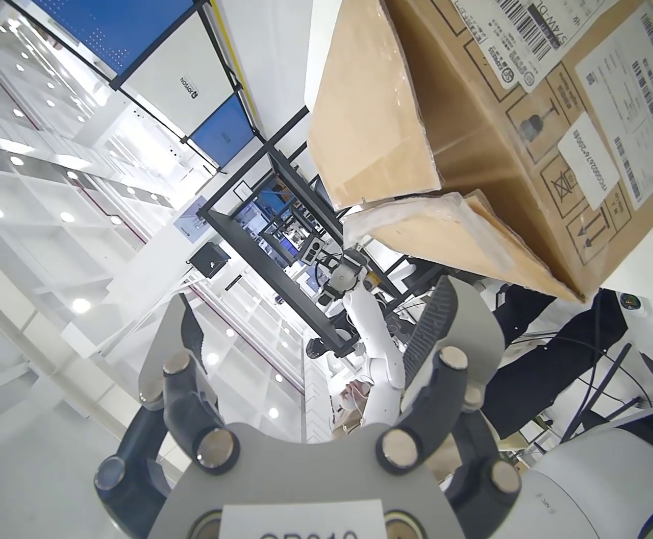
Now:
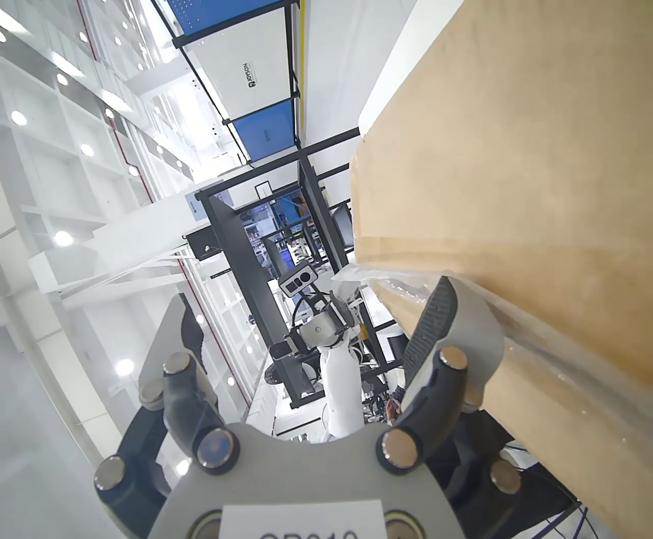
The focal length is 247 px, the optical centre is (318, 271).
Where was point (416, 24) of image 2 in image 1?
[319, 22]
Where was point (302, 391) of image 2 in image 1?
[342, 341]
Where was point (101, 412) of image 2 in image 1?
hidden
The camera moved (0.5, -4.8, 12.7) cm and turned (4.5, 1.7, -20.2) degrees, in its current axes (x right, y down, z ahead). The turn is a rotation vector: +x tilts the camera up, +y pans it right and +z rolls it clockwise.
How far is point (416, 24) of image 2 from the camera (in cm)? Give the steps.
Same point in image 1: (319, 22)
Lens distortion: too large to triangulate
Estimated depth ≈ 28.3 cm
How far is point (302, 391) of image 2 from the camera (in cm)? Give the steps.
Same point in image 1: (342, 341)
Lens distortion: small
With the camera's turn undone = (342, 341) rotated by (-4.5, -1.7, 20.2) degrees = (306, 365)
Disparity in y = 365 − 391 = -26 px
Pixels from centre = 365 − 271 = 94 px
Depth = (focal length × move down − pixels from centre × move ahead) ÷ disparity = (247 × (-4.8) − 94 × 12.7) ÷ (-26) = (-1185.6 − 1193.8) ÷ (-26) = -2379.4 ÷ (-26) = 91.5 cm
